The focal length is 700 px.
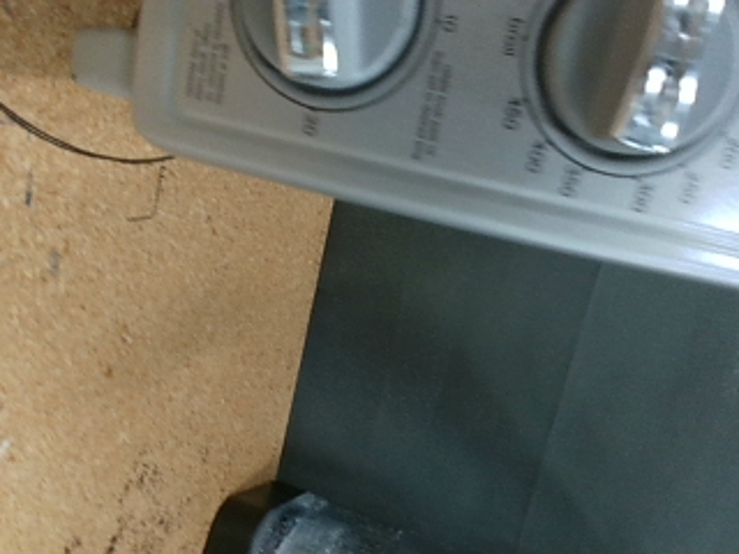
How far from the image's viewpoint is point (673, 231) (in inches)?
5.67

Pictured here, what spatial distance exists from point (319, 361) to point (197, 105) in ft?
1.344

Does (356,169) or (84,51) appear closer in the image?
(356,169)

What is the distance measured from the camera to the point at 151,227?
30.9 centimetres

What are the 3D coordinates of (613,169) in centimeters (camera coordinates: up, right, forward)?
(2.1, 4.7, 14.2)

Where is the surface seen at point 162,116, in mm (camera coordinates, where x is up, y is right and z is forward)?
(35, -49, 159)

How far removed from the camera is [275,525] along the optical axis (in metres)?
0.479

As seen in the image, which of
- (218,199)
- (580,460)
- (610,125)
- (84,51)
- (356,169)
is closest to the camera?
(610,125)

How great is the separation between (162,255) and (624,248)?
9.13 inches

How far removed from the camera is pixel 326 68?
13.0 centimetres

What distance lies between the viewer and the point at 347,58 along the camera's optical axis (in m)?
0.138

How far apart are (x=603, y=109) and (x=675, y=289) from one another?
36.8 cm

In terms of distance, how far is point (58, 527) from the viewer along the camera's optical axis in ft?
0.991

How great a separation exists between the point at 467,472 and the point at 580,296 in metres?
0.159

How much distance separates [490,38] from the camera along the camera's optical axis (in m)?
0.141

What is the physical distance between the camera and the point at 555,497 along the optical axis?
1.691 feet

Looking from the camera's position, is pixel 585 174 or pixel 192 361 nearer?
pixel 585 174

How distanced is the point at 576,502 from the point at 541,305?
14.7 cm

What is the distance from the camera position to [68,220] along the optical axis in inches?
10.17

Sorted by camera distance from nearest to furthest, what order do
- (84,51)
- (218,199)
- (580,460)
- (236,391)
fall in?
(84,51)
(218,199)
(236,391)
(580,460)

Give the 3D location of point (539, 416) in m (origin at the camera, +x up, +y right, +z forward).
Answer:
(-0.102, 0.113, 0.505)

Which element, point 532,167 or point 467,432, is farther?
point 467,432

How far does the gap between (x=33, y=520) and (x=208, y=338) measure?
13.0cm
